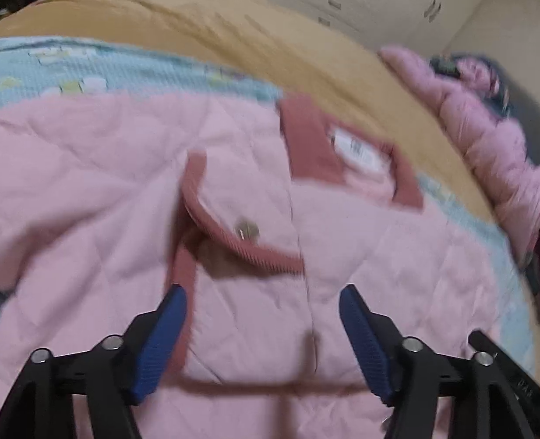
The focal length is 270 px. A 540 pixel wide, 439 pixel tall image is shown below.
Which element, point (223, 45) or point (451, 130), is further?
point (451, 130)

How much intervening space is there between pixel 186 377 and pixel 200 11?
768mm

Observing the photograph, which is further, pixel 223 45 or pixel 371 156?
pixel 223 45

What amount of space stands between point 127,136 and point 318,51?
0.73m

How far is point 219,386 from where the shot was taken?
0.412ft

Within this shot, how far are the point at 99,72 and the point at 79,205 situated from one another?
235 mm

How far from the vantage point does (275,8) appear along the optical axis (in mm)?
965

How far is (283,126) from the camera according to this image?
0.26 m

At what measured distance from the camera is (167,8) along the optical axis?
1.544ft

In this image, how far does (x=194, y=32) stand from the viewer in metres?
0.42

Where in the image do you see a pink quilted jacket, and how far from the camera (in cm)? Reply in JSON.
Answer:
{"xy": [95, 189], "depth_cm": 14.4}

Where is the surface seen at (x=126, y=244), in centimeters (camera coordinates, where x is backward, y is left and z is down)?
(-14.5, 8.5, 1.4)

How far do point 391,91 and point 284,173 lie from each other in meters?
0.87

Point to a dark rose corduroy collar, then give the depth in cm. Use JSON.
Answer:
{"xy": [305, 137], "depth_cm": 26.4}

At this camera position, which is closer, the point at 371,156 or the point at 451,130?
the point at 371,156

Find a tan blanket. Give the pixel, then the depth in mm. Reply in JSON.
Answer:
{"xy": [217, 32], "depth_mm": 459}

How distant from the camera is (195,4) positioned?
0.58 meters

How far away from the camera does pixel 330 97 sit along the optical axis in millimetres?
473

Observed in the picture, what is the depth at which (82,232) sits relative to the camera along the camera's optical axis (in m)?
0.13

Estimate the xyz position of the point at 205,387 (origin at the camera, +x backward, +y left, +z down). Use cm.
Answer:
(-12.2, 3.4, 9.1)
